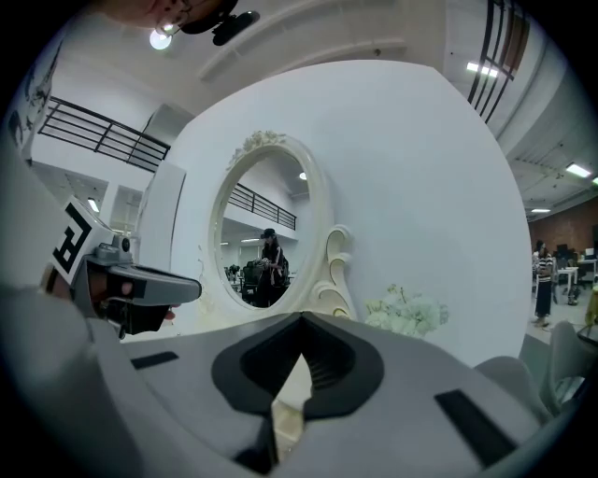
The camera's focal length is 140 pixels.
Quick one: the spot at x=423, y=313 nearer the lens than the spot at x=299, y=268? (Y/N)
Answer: Y
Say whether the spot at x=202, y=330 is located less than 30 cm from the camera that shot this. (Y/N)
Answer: N
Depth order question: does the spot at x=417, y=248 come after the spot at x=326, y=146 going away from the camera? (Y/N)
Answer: N
